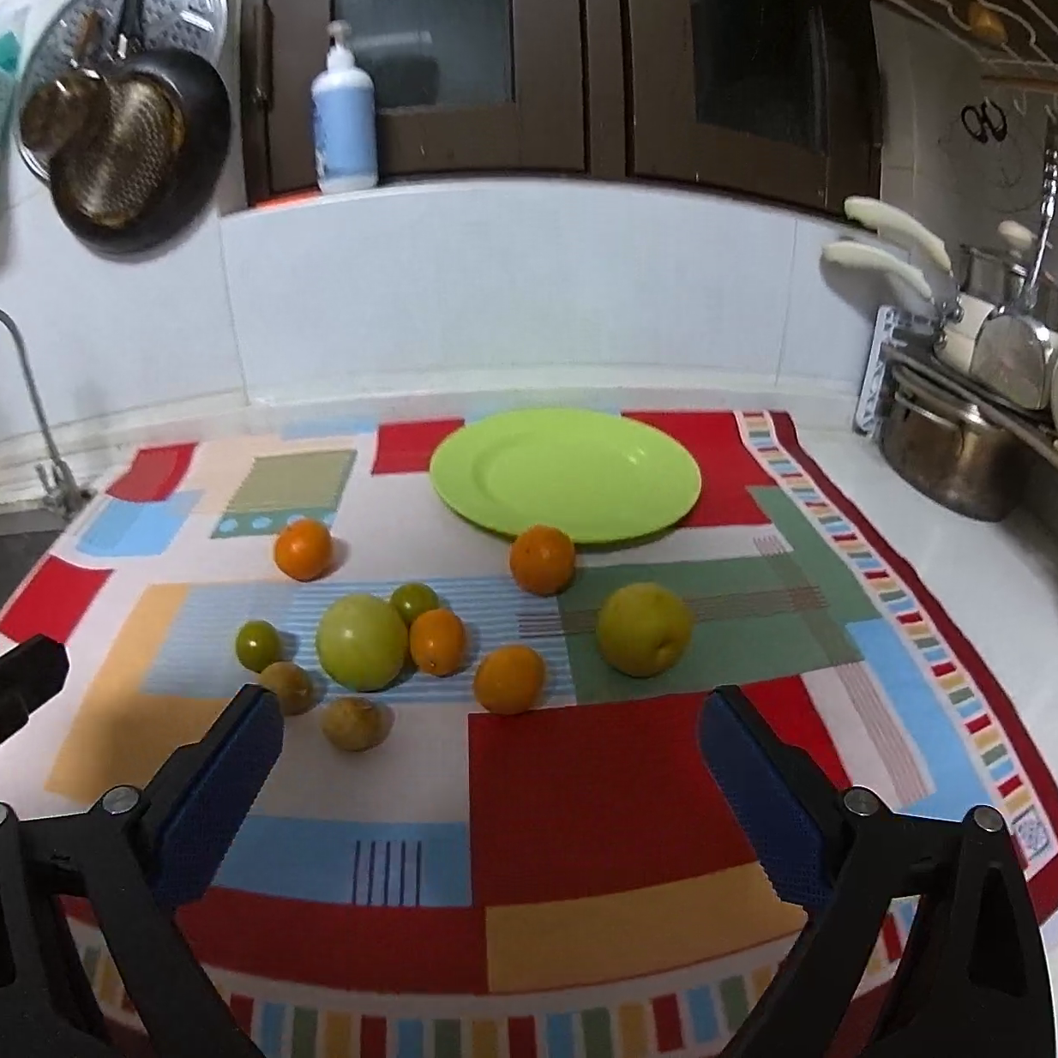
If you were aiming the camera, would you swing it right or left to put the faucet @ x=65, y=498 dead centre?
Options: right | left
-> left
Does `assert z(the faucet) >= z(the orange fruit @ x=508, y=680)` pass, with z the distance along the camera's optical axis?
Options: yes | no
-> yes
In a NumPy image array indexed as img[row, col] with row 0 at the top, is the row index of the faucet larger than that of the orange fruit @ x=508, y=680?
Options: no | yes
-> no
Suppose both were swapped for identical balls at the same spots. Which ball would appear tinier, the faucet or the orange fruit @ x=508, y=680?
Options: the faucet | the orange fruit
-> the faucet
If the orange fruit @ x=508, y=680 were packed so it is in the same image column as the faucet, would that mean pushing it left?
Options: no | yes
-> yes
